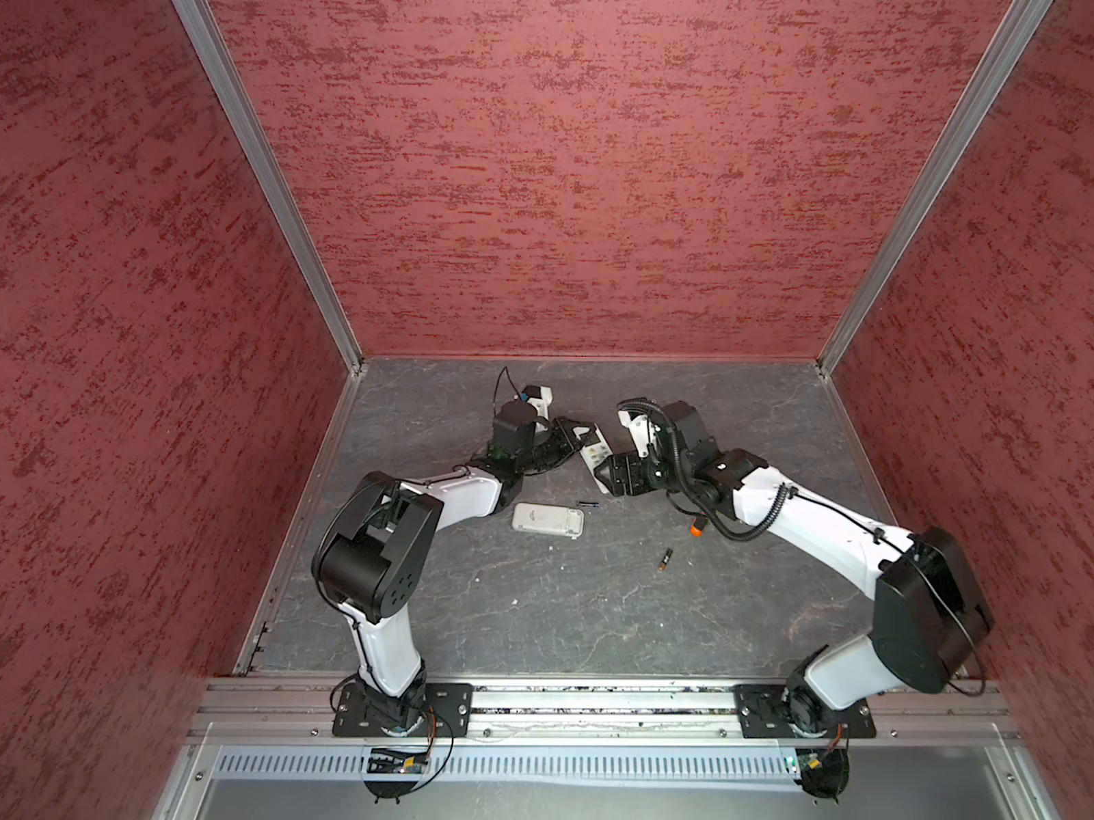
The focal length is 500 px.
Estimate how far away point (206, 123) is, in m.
0.78
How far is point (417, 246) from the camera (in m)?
1.03
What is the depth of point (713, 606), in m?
0.86
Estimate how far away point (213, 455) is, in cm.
78.3
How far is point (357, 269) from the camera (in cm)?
107.6
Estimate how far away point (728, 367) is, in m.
1.24
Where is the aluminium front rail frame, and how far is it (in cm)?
(219, 711), 77.2 cm
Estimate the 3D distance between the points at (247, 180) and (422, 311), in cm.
40.6
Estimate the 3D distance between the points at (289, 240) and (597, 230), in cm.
61.6
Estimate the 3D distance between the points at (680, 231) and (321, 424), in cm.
89.3
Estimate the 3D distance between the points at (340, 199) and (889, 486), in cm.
126.0
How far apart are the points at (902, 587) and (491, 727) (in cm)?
60.6
